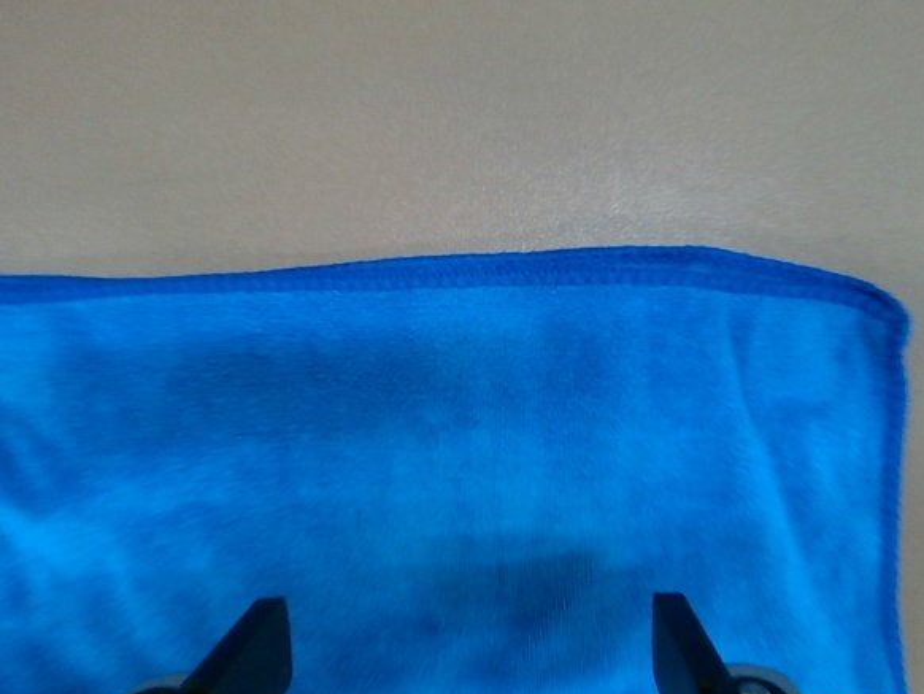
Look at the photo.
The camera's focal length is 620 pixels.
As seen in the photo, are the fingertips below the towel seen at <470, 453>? yes
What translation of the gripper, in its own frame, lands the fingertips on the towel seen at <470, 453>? left: 1 millimeter; up: 38 millimeters; forward: 16 millimeters
